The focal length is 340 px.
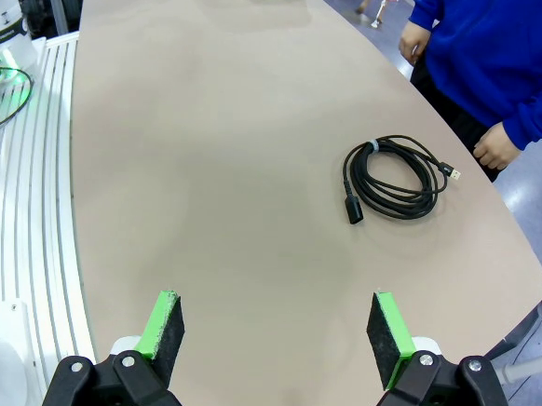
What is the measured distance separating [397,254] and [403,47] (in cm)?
73.0

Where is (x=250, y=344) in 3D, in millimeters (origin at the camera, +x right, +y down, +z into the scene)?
(-19, 134, 301)

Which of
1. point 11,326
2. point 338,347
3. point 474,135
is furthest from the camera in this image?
point 474,135

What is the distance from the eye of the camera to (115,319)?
0.956 ft

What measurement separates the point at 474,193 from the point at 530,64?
0.386 metres

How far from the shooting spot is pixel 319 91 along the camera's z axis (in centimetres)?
52.4

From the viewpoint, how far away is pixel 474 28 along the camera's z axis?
587mm

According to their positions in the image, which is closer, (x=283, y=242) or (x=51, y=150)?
(x=283, y=242)

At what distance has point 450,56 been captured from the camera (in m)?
0.689

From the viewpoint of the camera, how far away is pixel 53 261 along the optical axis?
0.452 metres

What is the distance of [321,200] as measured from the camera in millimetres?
405

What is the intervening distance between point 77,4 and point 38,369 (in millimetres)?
2085

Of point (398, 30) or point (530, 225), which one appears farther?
point (398, 30)

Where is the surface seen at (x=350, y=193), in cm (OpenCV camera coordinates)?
(9.6, -1.2, 40.0)

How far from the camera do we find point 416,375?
0.261ft

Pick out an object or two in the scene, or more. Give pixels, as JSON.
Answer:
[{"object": "coil", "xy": [389, 179]}]

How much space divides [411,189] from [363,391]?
27.3cm

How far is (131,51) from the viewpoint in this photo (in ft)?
1.744
